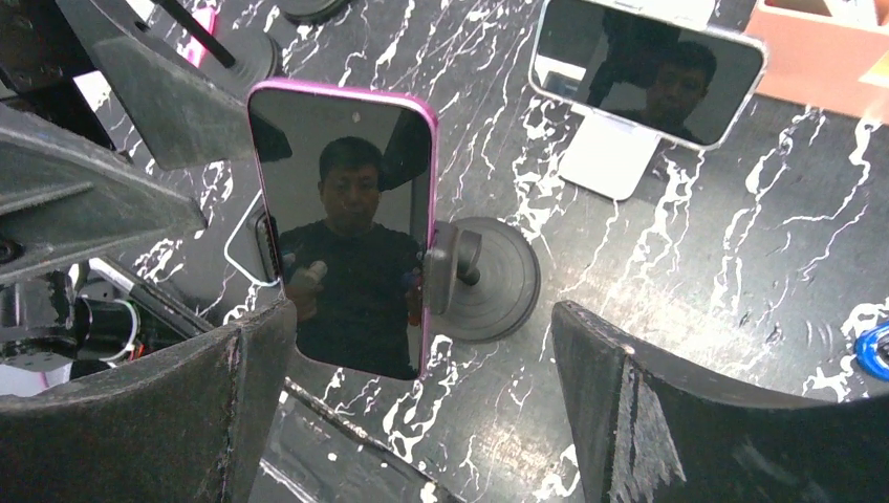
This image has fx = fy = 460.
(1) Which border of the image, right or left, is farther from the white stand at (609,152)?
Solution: Left
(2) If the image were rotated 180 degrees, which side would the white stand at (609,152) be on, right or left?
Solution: Left
